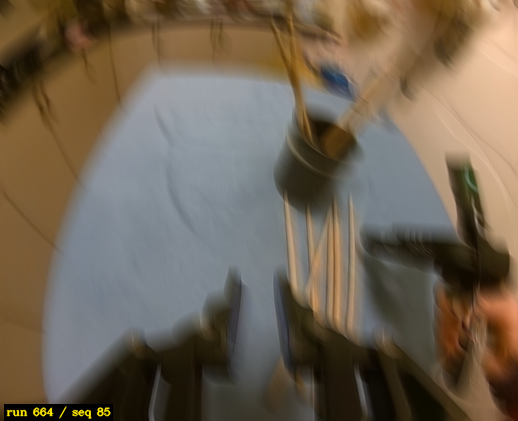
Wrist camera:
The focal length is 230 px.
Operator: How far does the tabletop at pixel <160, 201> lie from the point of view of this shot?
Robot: Somewhere near 261 mm.
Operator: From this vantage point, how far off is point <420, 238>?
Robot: Somewhere near 157 mm.
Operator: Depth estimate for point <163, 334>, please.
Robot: 179 mm or so.
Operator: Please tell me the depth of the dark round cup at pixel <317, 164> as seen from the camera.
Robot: About 235 mm from the camera.
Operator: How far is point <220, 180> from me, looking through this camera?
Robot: Somewhere near 297 mm.
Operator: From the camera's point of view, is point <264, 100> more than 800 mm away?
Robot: no
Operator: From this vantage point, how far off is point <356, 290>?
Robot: About 237 mm from the camera.
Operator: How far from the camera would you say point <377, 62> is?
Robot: Maybe 734 mm.
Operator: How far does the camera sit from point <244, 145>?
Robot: It's about 345 mm away.
